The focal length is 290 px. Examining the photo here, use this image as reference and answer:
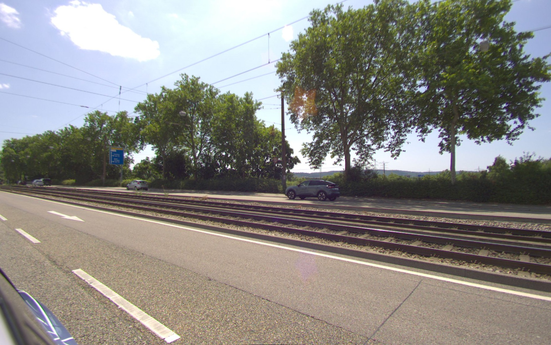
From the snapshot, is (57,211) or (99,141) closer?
(57,211)

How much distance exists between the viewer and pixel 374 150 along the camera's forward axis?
2679 cm

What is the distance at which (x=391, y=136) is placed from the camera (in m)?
26.4

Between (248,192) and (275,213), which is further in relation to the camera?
(248,192)

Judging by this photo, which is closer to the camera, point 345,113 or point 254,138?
point 345,113

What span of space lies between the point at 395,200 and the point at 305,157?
11960 millimetres

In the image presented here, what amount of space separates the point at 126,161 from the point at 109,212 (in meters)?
62.4

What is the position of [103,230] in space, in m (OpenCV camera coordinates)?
(-4.96, 1.68, 8.47)

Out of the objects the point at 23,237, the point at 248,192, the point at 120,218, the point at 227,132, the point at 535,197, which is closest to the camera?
the point at 23,237

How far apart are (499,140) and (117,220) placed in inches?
1006

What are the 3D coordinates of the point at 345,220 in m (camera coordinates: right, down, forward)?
(2.67, 1.72, 10.29)

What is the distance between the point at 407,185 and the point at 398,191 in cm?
79

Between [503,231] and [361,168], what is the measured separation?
1878cm

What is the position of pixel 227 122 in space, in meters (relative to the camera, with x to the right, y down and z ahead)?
(-5.54, -6.02, 36.24)

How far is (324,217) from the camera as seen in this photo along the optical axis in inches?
473

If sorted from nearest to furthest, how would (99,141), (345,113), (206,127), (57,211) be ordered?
1. (57,211)
2. (345,113)
3. (206,127)
4. (99,141)

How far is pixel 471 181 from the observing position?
2138 centimetres

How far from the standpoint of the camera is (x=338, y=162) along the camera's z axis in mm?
31208

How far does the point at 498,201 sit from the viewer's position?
19.8 meters

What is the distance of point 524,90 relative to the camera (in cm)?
1843

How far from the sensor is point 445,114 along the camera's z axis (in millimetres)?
22890

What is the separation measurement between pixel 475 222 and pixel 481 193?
42.8ft

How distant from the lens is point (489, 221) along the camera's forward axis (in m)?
9.66
